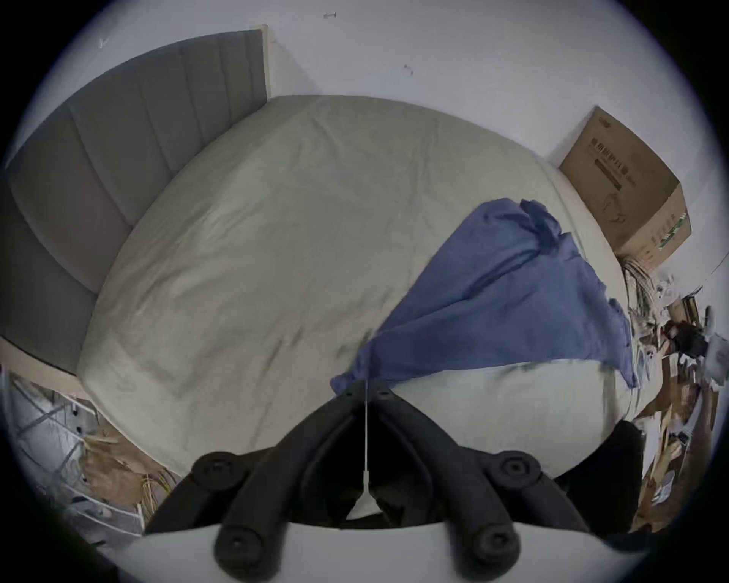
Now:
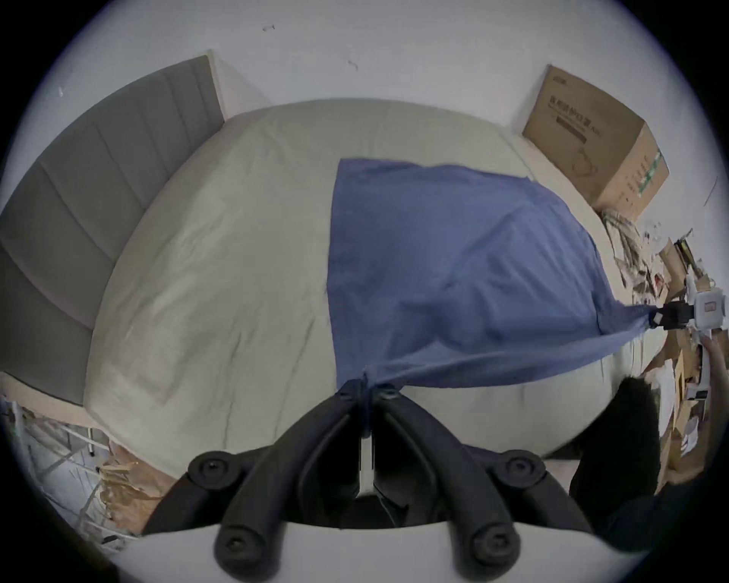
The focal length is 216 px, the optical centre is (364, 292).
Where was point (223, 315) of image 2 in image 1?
[257, 310]
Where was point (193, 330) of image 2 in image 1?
[219, 321]
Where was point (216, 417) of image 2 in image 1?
[237, 419]
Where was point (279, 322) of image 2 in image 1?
[320, 328]
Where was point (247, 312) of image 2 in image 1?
[285, 312]
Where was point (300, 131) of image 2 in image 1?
[350, 127]
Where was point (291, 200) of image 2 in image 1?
[340, 198]
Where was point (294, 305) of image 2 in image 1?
[339, 314]
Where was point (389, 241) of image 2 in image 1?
[439, 263]
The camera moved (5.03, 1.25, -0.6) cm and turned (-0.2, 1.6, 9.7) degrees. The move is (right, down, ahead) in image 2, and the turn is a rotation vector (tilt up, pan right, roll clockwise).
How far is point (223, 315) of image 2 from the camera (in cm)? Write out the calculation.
Match in image 1: (257, 310)
Lens distortion: too large to triangulate
Depth: about 22.8 cm
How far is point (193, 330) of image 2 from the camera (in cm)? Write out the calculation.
Match in image 1: (219, 321)
Lens distortion: too large to triangulate
Depth: about 21.5 cm
